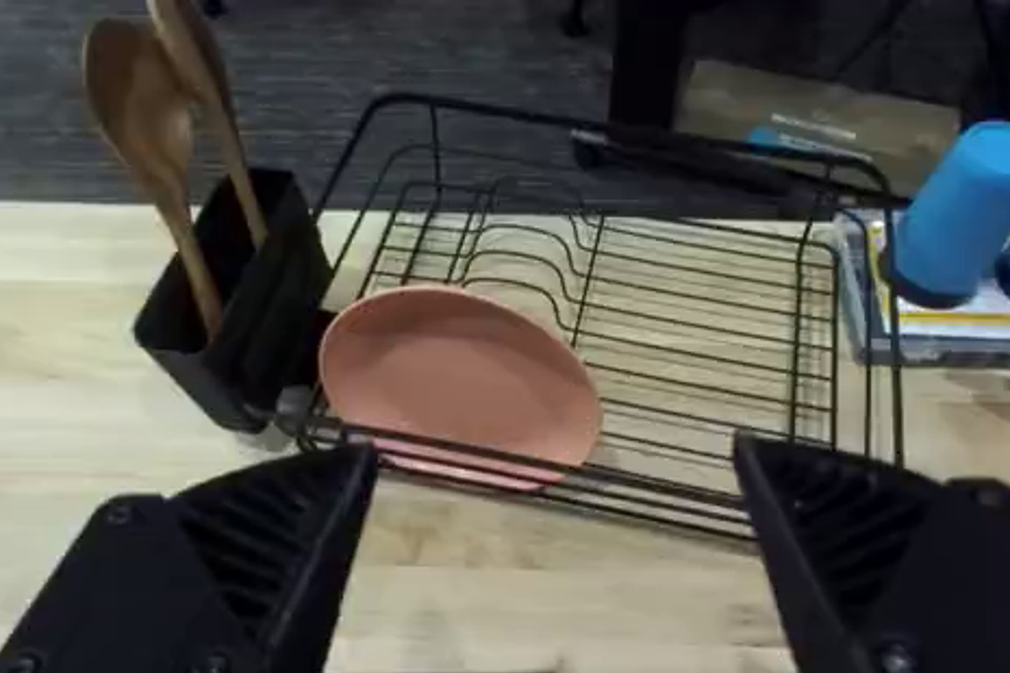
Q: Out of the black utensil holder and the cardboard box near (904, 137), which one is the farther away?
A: The cardboard box
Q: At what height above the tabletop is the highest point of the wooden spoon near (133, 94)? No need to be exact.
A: Roughly 219 mm
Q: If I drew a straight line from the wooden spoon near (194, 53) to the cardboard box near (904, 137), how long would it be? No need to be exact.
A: Roughly 1775 mm
